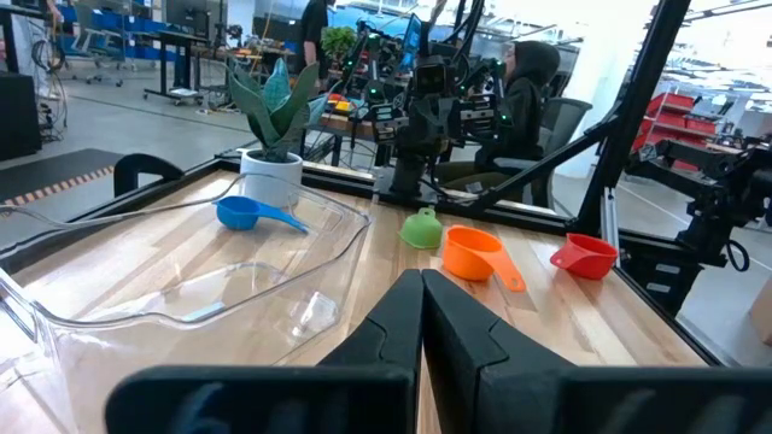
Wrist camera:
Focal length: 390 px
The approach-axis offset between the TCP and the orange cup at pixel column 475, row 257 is 37.0 centimetres.
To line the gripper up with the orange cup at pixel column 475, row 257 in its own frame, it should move 10.3 centimetres right and 16.5 centimetres down.
